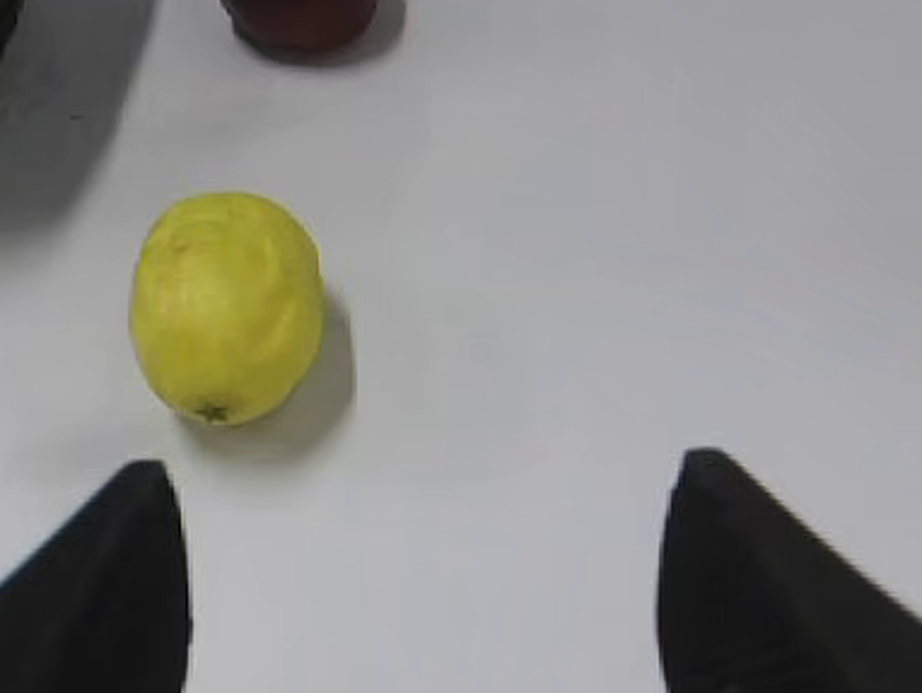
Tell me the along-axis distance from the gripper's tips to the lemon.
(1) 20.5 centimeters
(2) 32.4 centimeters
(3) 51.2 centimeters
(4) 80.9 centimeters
1
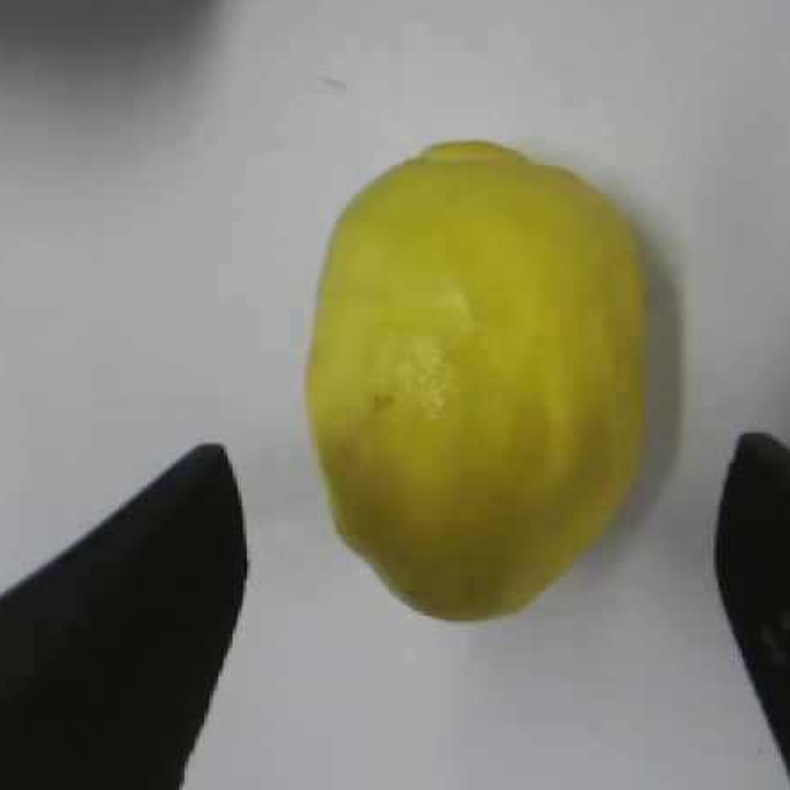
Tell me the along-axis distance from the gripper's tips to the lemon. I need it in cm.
2.2 centimeters
